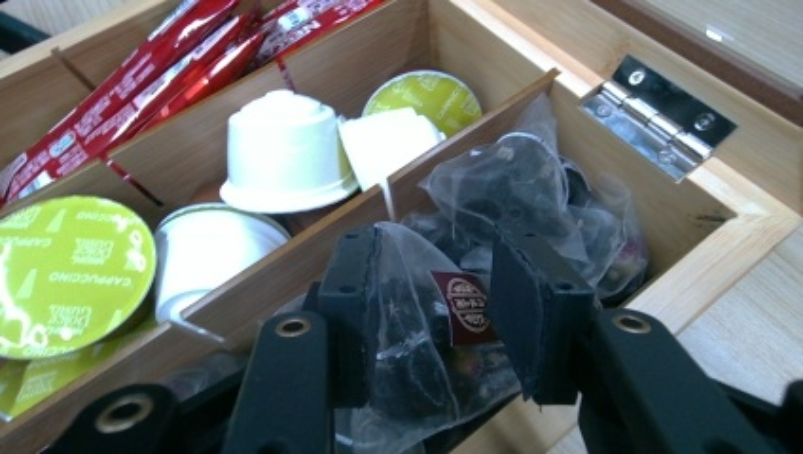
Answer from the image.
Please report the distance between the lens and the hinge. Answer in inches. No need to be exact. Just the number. 5
